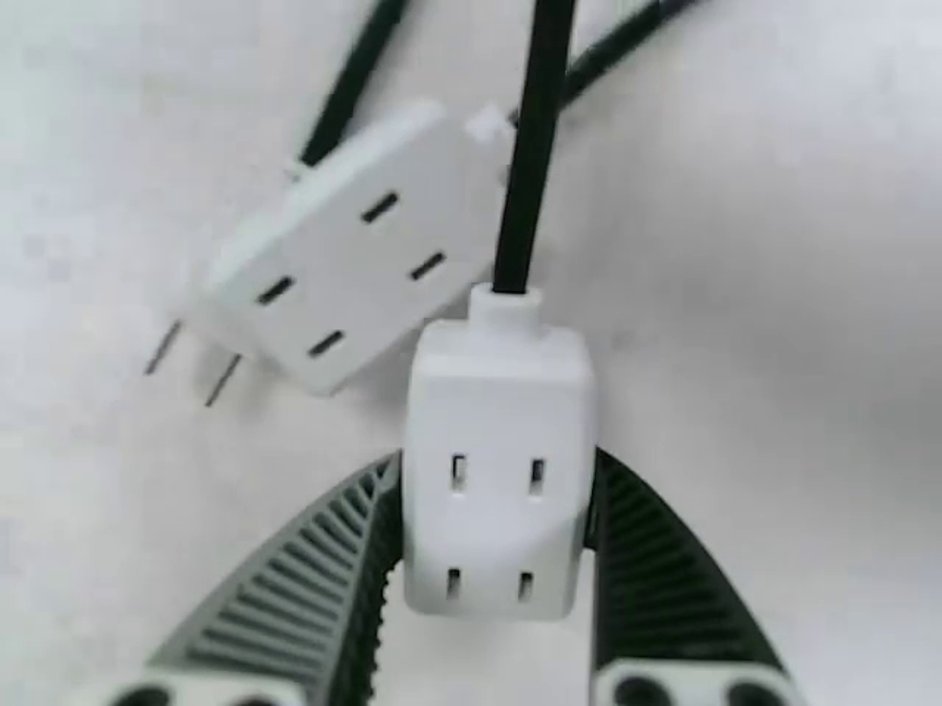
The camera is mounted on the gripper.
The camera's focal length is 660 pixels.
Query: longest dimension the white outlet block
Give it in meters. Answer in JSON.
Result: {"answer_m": 0.054}
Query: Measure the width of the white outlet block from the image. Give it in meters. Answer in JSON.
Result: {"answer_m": 0.031}
